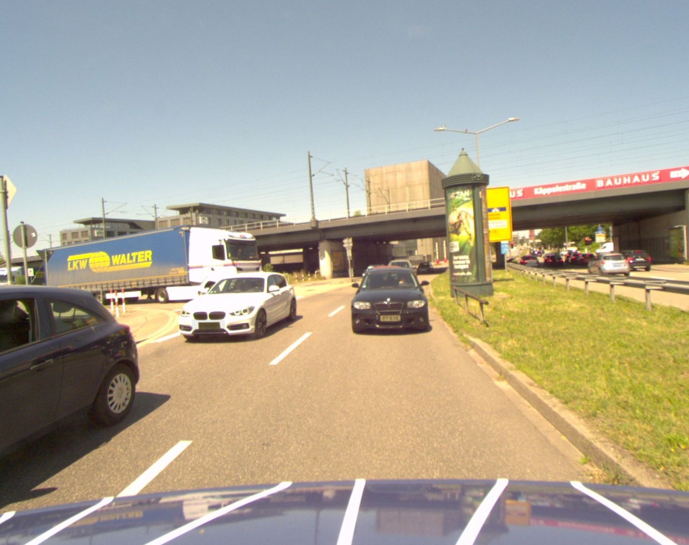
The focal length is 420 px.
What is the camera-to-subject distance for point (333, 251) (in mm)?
52152

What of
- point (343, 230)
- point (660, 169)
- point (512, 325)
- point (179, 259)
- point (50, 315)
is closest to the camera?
point (50, 315)

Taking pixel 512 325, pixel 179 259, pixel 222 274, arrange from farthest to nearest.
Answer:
1. pixel 179 259
2. pixel 222 274
3. pixel 512 325

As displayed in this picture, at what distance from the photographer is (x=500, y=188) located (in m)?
22.8

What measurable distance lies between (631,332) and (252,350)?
771 cm

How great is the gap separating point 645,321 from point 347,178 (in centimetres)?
5259

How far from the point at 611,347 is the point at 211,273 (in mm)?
18782

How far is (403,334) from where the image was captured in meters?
9.59

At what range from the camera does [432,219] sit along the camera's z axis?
148ft

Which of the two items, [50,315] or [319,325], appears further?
[319,325]

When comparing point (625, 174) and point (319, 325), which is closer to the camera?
point (319, 325)

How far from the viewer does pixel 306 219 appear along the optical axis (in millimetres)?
51066

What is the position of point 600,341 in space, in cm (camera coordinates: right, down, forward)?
(467, 126, 748)

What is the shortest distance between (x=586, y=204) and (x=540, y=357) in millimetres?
37203

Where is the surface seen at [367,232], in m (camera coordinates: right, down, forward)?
(2.79, -4.70, 49.44)

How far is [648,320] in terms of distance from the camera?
9539 mm

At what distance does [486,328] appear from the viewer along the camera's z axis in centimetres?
928

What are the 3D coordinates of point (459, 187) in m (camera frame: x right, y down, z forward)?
(4.07, -2.97, 14.55)

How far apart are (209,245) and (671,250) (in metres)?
39.5

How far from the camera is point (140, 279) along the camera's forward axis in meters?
24.6

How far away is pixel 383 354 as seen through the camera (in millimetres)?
7660

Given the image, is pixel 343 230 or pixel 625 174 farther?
pixel 343 230

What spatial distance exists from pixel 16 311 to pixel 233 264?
18.0 meters
